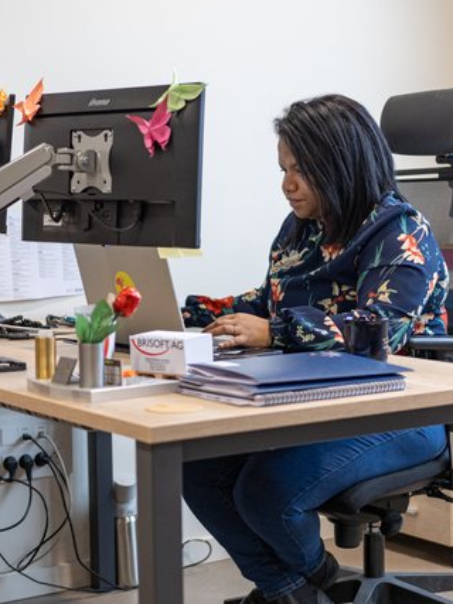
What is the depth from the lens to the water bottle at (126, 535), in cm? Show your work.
Edges: (124, 483), (128, 589)
Physical span across the view ≈ 27.5 cm
Apparent span = √((128 − 124)² + (589 − 483)²) = 106 px
Focal length ≈ 1090 px
Distance = focal length × physical span / apparent span = 1090 × 27.5 / 106 = 282.8 cm
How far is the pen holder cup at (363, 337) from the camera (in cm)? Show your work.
Edges: (373, 315), (374, 359)
Physical span across the view ≈ 7.0 cm
Apparent span = √((374 − 373)² + (359 − 315)²) = 44 px
Distance = focal length × physical span / apparent span = 1090 × 7.0 / 44 = 173.4 cm
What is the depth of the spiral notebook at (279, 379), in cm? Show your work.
Edges: (178, 388), (401, 366)
Physical span across the view ≈ 31.0 cm
Apparent span = √((401 − 178)² + (388 − 366)²) = 224 px
Distance = focal length × physical span / apparent span = 1090 × 31.0 / 224 = 150.8 cm
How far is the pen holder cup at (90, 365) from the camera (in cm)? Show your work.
Edges: (91, 342), (91, 388)
Physical span across the view ≈ 6.4 cm
Apparent span = 388 − 342 = 46 px
Distance = focal length × physical span / apparent span = 1090 × 6.4 / 46 = 151.7 cm
